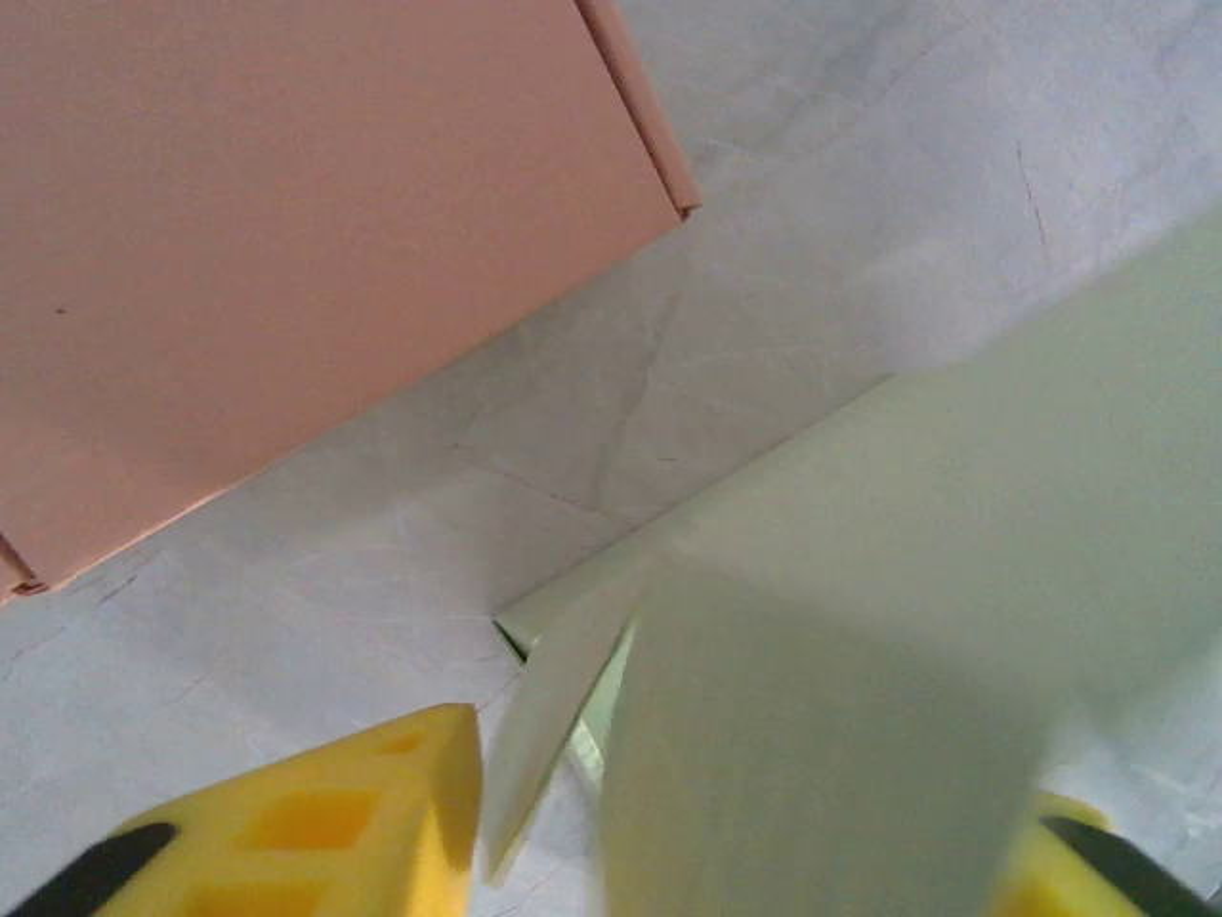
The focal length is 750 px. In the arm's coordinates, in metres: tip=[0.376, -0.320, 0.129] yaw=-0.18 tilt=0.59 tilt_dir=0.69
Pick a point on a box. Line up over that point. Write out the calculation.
Box: at (277, 209)
Going straight down, the gripper lands at: (437, 596)
Offset right in the image ≈ -0.036 m
Offset up in the image ≈ 0.080 m
Image right, in the arm's axes = (cos(yaw), sin(yaw)) = (cos(-0.18), sin(-0.18)) = (0.984, -0.179)
Image up, in the arm's axes = (-sin(yaw), cos(yaw)) = (0.179, 0.984)
Move = offset right × image right + offset up × image up = -0.036 × (0.984, -0.179) + 0.080 × (0.179, 0.984) = (-0.021, 0.085) m
Target = tip + move = (0.376, -0.320) + (-0.021, 0.085) = (0.355, -0.235) m
Length of the move = √((-0.021)² + 0.085²) = 0.088 m
Lined up to begin with (within 0.02 m)? 0.088 ≥ 0.02, so no
